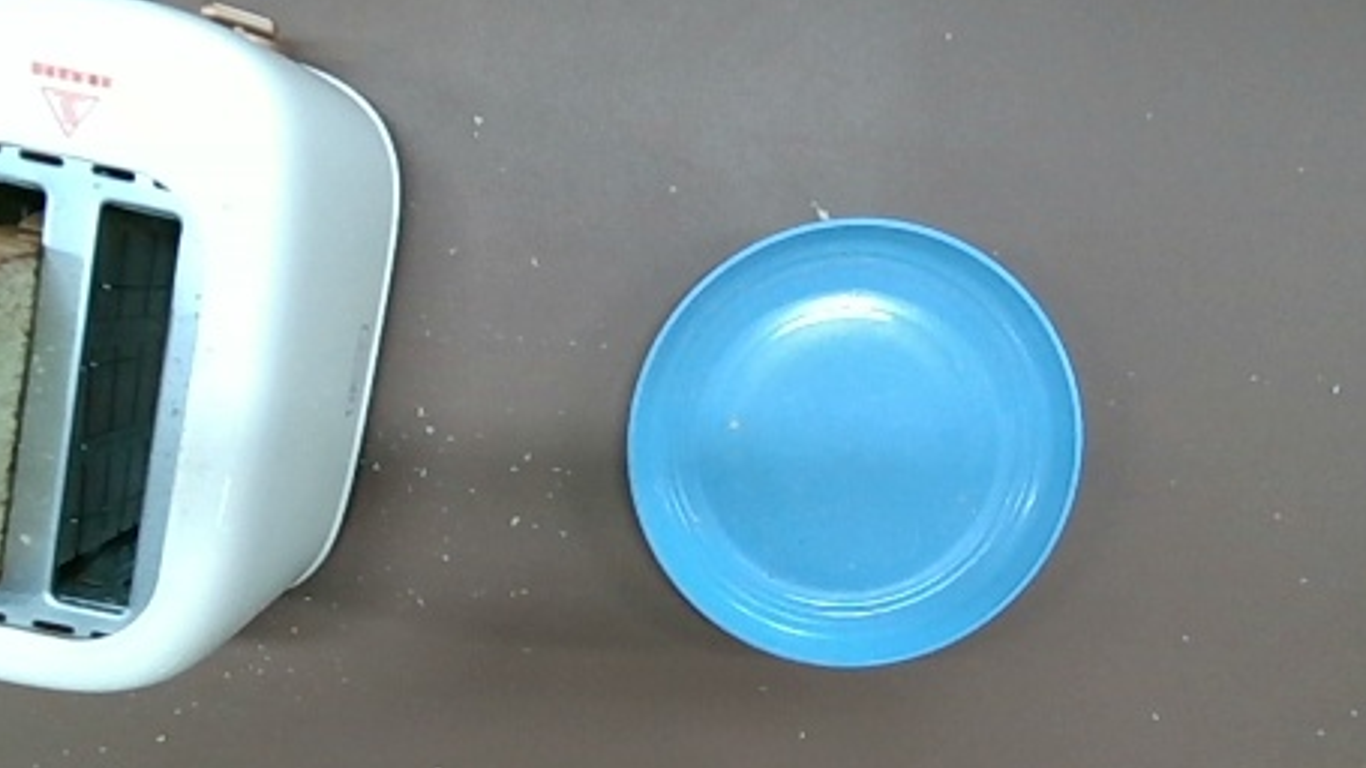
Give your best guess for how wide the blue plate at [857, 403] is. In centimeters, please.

Close to 19.8 centimeters.

